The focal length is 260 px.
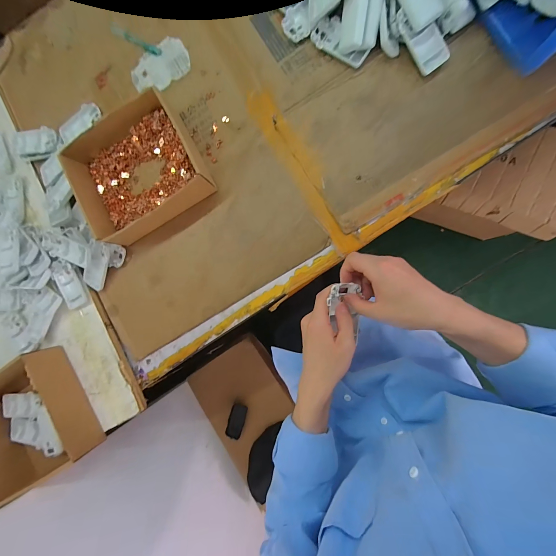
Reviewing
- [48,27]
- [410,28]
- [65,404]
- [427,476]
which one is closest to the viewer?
[427,476]

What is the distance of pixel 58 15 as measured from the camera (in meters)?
0.532

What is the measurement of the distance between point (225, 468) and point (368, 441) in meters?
0.570

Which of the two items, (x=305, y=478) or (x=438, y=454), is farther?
(x=305, y=478)

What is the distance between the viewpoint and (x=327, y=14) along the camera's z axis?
412 mm

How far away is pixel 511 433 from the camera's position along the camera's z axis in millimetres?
251

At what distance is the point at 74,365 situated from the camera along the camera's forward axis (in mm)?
495

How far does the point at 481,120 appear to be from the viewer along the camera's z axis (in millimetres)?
393

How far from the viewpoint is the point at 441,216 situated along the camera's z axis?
101.1cm

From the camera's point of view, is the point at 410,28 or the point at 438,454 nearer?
the point at 438,454

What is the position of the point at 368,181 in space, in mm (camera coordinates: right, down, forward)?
(143, -153, 417)

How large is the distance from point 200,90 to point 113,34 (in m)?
0.215

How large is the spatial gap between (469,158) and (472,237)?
2.454ft

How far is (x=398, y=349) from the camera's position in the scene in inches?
17.88

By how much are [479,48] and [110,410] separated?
0.836 meters

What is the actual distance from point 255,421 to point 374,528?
2.214ft

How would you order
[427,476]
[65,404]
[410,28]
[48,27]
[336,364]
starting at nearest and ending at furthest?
1. [427,476]
2. [336,364]
3. [410,28]
4. [65,404]
5. [48,27]

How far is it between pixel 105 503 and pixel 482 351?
0.755 m

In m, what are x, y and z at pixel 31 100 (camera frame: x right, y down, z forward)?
(-0.509, -0.367, 0.542)

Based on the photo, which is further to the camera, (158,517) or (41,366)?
(158,517)

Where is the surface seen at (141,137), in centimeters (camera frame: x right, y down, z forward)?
(-24.5, -25.3, 47.3)

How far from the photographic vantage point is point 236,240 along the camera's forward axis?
46.0 centimetres

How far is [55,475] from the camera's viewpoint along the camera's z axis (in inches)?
19.23
